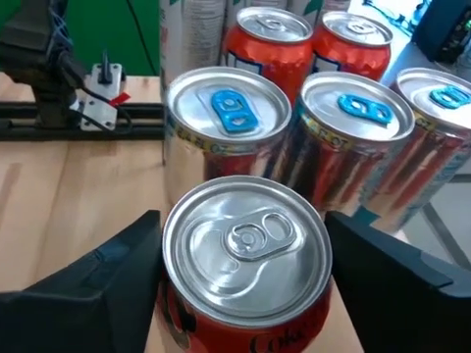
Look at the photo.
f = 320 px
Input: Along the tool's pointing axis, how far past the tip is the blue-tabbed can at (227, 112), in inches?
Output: About 1.2 inches.
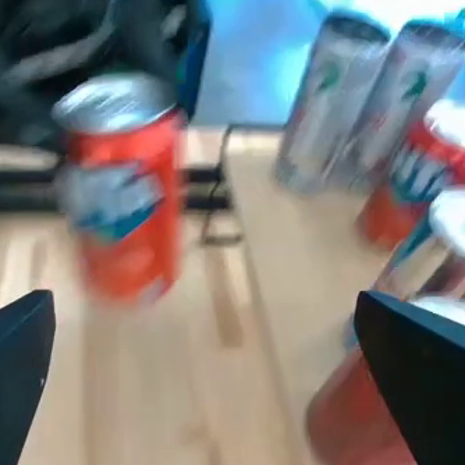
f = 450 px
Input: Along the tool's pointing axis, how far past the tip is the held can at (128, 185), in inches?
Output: About 4.6 inches.
